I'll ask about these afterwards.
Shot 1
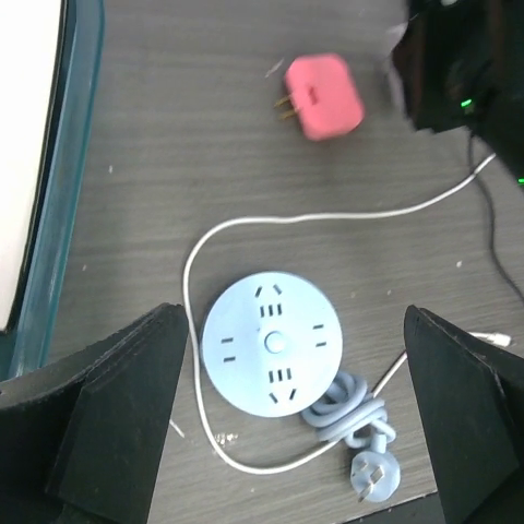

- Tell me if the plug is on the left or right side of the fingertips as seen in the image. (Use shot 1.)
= right
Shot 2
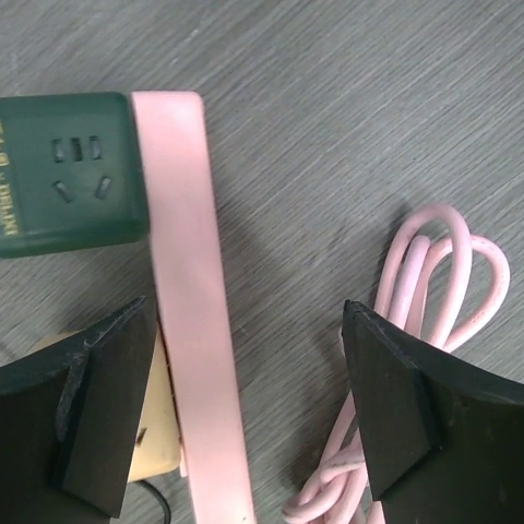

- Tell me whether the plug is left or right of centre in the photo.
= left
